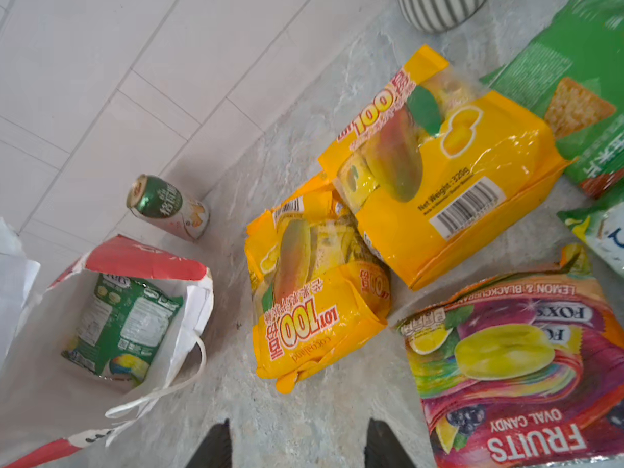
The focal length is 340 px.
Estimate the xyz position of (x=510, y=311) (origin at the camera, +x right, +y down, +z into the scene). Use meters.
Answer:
(0.122, 0.045, 0.216)

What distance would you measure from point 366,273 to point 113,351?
418 mm

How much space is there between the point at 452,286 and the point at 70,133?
0.564 m

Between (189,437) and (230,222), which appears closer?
(189,437)

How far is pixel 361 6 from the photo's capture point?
1.625 feet

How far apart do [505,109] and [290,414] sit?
295 millimetres

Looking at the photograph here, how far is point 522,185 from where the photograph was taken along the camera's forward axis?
233 mm

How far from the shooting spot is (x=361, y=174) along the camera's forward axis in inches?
11.27

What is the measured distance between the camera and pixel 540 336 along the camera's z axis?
0.654 feet

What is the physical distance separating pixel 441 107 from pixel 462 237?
91 millimetres

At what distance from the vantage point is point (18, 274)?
314 mm

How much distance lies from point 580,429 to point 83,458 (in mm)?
678

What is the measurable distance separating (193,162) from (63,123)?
0.625 feet

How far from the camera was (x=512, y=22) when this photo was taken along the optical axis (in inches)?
13.10

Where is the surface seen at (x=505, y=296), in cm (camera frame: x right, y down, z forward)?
(12.3, 3.8, 22.3)

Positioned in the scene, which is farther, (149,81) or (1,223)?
(149,81)

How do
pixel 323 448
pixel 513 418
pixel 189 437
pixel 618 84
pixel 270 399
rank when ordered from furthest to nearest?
1. pixel 189 437
2. pixel 270 399
3. pixel 323 448
4. pixel 618 84
5. pixel 513 418

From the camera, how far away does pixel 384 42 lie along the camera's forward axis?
0.445 meters

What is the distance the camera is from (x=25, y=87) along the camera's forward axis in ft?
1.486

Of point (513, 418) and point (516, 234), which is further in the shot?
point (516, 234)

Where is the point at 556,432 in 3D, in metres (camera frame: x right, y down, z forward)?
(0.127, 0.096, 0.180)

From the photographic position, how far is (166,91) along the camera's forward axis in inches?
19.97

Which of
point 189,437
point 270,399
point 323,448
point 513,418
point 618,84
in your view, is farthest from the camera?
point 189,437
